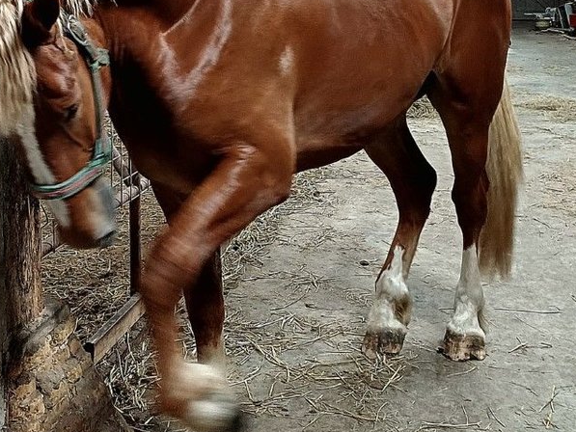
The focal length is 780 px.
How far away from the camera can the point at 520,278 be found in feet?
11.6

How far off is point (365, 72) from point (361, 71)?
17 millimetres

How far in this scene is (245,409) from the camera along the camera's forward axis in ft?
7.98

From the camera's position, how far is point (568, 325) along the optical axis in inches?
122

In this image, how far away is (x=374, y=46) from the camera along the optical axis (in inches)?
87.1

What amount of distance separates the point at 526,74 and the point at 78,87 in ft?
31.9

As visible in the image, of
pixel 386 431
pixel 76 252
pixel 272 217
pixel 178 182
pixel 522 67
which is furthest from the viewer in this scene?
pixel 522 67

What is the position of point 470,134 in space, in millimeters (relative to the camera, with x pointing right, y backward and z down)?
(634, -2802, -287)

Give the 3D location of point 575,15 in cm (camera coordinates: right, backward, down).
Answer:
(564, -1593, -396)

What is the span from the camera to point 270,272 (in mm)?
3694

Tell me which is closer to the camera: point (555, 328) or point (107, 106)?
point (107, 106)

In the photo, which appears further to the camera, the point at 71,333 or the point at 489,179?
the point at 489,179

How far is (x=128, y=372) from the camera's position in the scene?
2.54 meters

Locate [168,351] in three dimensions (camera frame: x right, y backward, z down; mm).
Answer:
(-246, -1592, 277)

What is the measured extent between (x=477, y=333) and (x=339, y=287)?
2.67 ft

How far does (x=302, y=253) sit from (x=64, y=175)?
2504 millimetres

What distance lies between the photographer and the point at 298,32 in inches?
77.1

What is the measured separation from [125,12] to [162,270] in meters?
0.58

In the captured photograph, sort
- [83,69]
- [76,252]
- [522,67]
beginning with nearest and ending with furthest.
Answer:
[83,69] → [76,252] → [522,67]

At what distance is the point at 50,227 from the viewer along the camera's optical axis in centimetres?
329

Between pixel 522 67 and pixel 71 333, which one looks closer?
pixel 71 333

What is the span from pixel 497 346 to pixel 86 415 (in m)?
1.59

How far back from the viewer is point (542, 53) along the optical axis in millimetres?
12892
